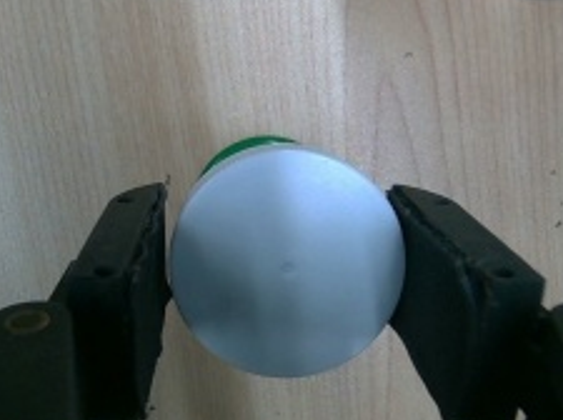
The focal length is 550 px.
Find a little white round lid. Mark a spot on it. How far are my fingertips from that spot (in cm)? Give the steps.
Where the fingertips would meet: pixel (272, 223), depth ≈ 11.2 cm
Little white round lid: pixel (286, 241), depth ≈ 8.6 cm
Ahead = object depth − fingertip depth = 8.6 − 11.2 = -2.6 cm
Right of the fingertips ≈ 0.0 cm
Down from the fingertips ≈ 0.1 cm
Distance = √(ahead² + right² + down²) = √((-2.6)² + 0.0² + 0.1²) = 2.6 cm
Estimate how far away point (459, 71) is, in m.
0.14
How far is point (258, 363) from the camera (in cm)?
8.9
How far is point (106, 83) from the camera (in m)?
0.14
